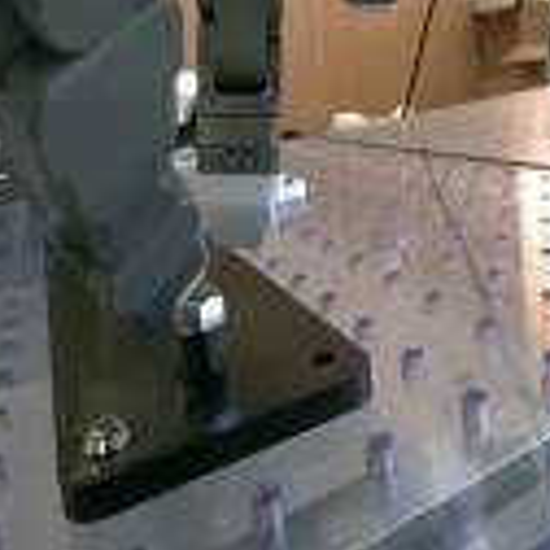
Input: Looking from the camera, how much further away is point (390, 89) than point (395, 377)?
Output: approximately 295.6 cm
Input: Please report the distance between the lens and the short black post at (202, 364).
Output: approximately 14.7 cm
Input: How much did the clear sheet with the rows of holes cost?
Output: The photo can't tell me what the sheet cost.
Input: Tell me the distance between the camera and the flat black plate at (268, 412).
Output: approximately 12.9 cm
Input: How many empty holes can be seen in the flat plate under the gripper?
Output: Just one.
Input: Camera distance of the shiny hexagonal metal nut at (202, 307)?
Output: approximately 14.5 cm
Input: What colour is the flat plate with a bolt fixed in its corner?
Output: The plate is black.
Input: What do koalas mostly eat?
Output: Eucalyptus leaves.
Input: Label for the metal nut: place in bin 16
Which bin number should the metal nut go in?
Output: Bin 16.
